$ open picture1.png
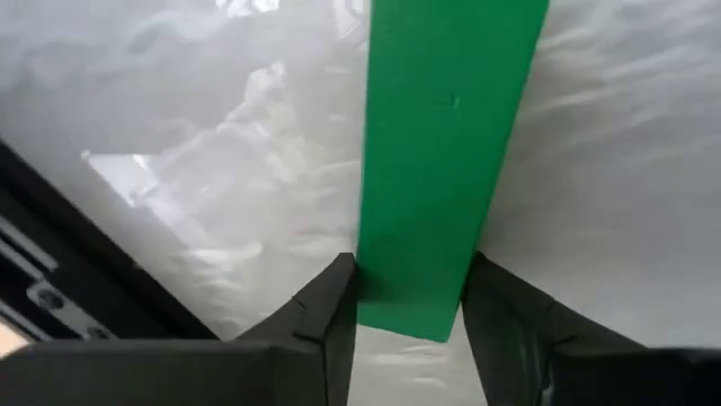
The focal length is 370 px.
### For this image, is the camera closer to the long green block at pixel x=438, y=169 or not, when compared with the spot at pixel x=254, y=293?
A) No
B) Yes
B

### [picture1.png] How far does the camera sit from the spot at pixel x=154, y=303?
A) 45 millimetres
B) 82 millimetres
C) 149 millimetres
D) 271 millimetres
C

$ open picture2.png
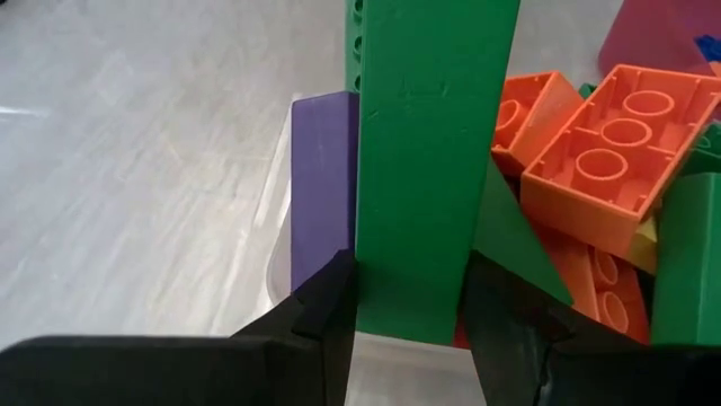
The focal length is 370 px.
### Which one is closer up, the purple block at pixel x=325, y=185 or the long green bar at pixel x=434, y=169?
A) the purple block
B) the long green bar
B

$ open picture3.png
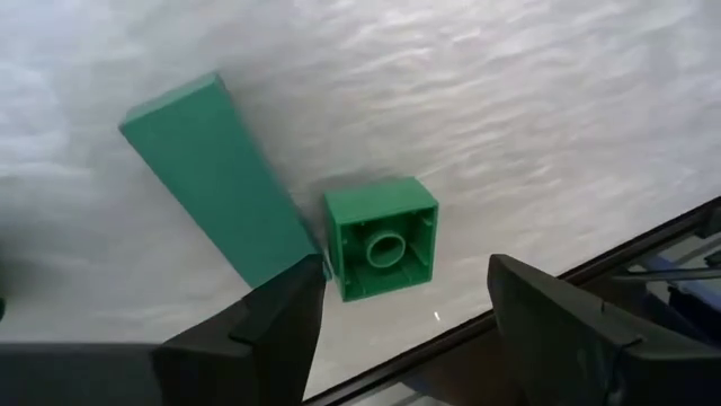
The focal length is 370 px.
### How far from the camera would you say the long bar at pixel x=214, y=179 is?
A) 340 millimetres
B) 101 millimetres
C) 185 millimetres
B

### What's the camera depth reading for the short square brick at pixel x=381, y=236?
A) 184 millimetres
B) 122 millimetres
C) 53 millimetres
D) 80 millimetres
B

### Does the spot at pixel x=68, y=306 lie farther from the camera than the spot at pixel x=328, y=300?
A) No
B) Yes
A

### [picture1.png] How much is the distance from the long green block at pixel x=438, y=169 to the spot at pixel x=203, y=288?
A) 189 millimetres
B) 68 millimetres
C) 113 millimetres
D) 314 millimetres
C

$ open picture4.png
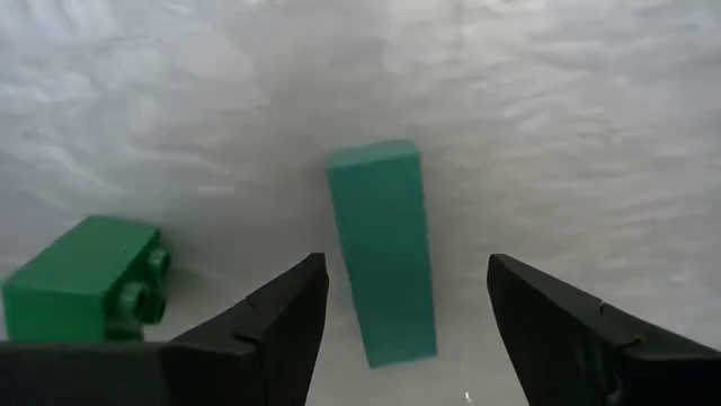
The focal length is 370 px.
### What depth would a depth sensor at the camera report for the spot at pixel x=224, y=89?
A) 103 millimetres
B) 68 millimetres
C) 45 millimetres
A

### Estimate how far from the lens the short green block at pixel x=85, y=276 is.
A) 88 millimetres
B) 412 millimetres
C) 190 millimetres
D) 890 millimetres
A

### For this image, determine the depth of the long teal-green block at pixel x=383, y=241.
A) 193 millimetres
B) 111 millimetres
B

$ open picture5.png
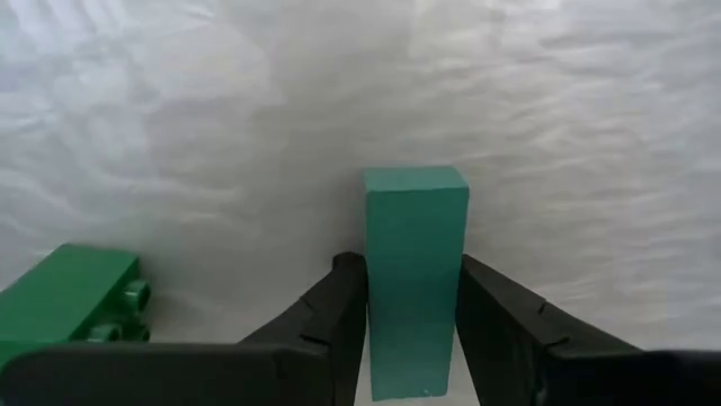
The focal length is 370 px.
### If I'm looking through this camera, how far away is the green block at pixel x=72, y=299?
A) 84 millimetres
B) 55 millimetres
A

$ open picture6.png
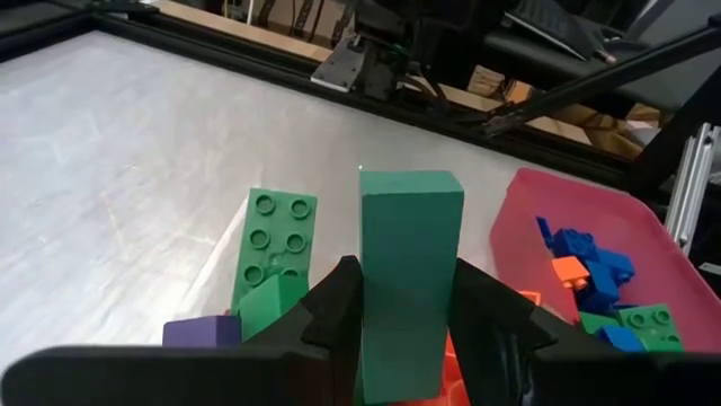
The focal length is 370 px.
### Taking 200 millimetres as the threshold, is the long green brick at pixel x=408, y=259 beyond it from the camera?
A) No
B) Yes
A

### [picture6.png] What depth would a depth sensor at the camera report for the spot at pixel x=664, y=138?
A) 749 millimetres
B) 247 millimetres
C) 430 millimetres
C

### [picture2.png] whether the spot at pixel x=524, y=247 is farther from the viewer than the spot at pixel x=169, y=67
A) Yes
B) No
B

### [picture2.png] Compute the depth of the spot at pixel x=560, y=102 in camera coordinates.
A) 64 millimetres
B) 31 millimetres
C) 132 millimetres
C

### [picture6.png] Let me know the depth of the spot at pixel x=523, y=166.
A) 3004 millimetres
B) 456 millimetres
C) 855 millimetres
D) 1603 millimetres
B

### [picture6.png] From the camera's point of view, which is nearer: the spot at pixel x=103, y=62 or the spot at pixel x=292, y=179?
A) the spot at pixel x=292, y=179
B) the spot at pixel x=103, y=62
A

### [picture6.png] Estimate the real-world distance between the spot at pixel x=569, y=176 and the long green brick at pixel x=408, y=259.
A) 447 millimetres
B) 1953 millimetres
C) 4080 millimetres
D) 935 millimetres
A

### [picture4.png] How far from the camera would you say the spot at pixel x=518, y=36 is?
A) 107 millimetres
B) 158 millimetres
A

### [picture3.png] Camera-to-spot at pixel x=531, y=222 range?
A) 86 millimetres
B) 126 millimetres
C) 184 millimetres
C

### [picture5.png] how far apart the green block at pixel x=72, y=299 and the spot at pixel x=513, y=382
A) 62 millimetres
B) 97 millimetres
B

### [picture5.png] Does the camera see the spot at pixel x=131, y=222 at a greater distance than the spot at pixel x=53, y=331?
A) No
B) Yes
B

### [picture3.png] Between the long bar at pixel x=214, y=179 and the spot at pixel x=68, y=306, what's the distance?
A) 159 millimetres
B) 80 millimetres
B

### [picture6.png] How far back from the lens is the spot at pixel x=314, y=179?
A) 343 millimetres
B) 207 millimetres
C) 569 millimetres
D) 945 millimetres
A

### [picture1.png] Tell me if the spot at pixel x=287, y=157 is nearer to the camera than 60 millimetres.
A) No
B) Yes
A

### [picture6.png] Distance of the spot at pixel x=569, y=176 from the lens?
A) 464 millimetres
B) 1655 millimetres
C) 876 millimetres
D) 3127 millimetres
A

